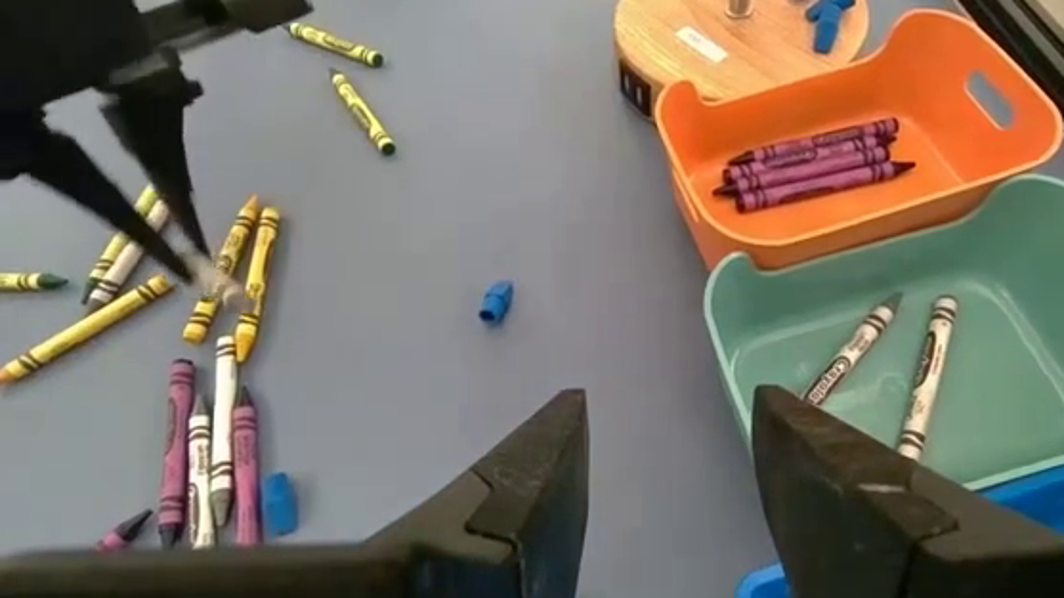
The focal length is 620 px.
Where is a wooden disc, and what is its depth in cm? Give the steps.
Location: (680, 42)
Opposite edges: (617, 46), (860, 46)
Apparent span = 860 - 617 = 243 px
Physical span ≈ 12.7 cm
Distance = focal length * physical span / apparent span = 620 * 12.7 / 243 = 32.4 cm
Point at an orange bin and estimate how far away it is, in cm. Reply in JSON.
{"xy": [940, 81], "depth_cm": 30.1}
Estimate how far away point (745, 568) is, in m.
0.234
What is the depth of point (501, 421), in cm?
27.3
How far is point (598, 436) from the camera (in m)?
0.265
